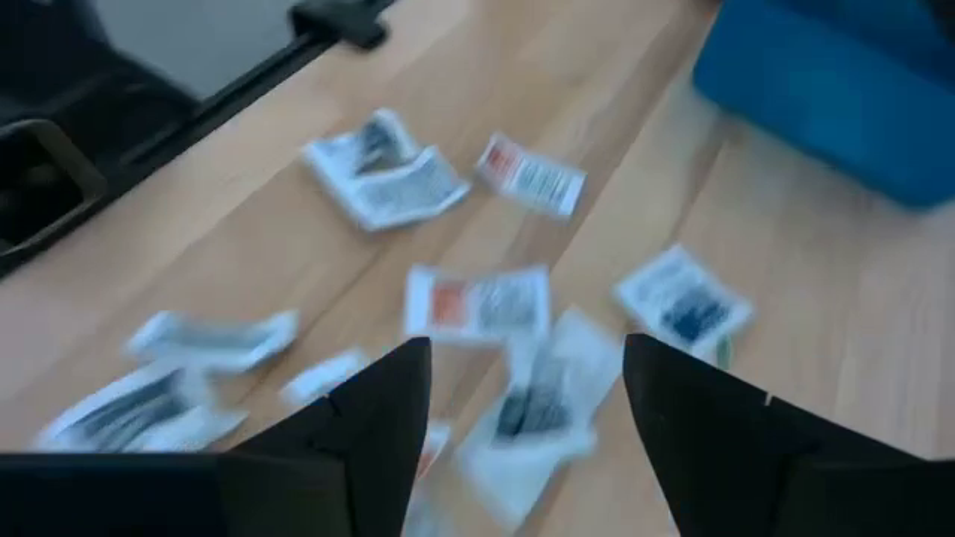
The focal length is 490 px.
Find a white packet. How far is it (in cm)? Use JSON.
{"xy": [523, 173], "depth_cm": 26.0}
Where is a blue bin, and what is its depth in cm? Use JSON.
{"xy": [830, 69], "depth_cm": 26.1}
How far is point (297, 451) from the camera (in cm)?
5.8
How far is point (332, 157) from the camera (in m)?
0.234
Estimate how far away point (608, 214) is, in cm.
25.7
